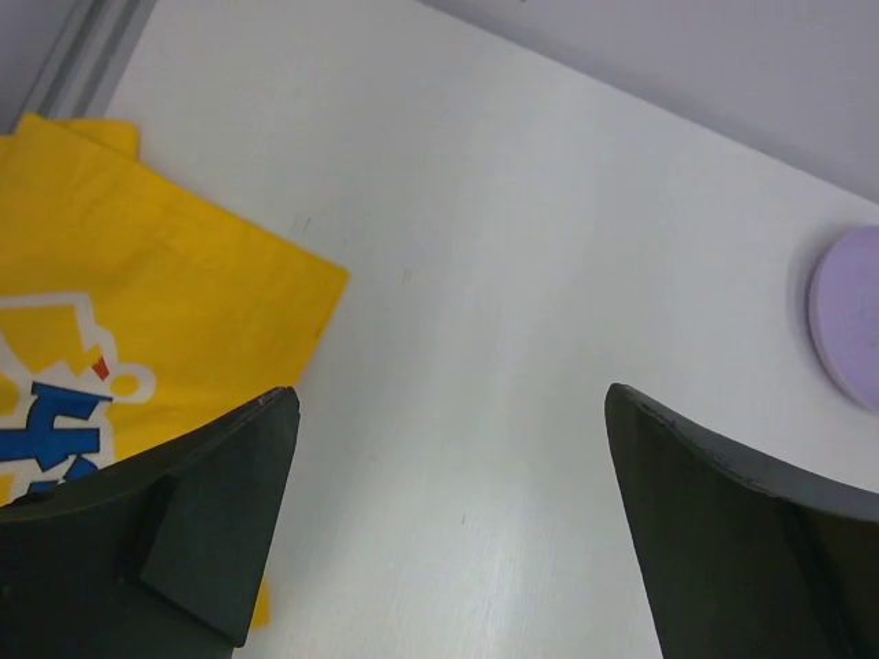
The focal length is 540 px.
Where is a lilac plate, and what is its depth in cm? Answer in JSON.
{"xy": [843, 295], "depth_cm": 54.1}
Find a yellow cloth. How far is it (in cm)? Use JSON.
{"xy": [147, 301], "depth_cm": 38.3}
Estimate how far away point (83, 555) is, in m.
0.064
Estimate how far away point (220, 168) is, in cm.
41.4
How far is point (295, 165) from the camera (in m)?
0.429
